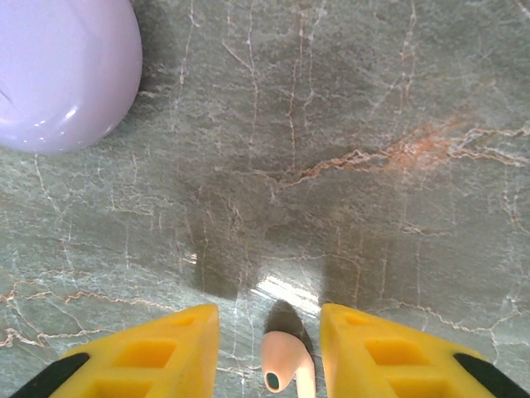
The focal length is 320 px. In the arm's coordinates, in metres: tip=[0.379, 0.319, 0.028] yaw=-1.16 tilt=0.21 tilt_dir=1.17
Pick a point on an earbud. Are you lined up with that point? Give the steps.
Earbud: at (283, 365)
Where the gripper would land: (273, 301)
Gap right in the image: about 0.005 m
Gap up in the image: about -0.015 m
Image right, in the arm's axes = (cos(yaw), sin(yaw)) = (cos(-1.16), sin(-1.16)) = (0.399, -0.917)
Image up, in the arm's axes = (-sin(yaw), cos(yaw)) = (0.917, 0.399)
Move = gap right * image right + gap up * image up = 0.005 * (0.399, -0.917) + (-0.015) * (0.917, 0.399) = (-0.012, -0.011) m
New position = tip + move = (0.379, 0.319) + (-0.012, -0.011) = (0.367, 0.308) m
Distance to move = sqrt((-0.012)^2 + (-0.011)^2) = 0.016 m
Lined up (within 0.02 m)? 0.016 < 0.02, so yes
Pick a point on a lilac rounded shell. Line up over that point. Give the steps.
Lilac rounded shell: at (58, 66)
Where the gripper would land: (273, 301)
Gap right in the image: about -0.042 m
Gap up in the image: about 0.067 m
Image right, in the arm's axes = (cos(yaw), sin(yaw)) = (cos(-1.16), sin(-1.16)) = (0.399, -0.917)
Image up, in the arm's axes = (-sin(yaw), cos(yaw)) = (0.917, 0.399)
Move = gap right * image right + gap up * image up = -0.042 * (0.399, -0.917) + 0.067 * (0.917, 0.399) = (0.045, 0.065) m
New position = tip + move = (0.379, 0.319) + (0.045, 0.065) = (0.424, 0.384) m
Distance to move = sqrt(0.045^2 + 0.065^2) = 0.079 m
Already lined up (within 0.02 m)? 0.079 >= 0.02, so no
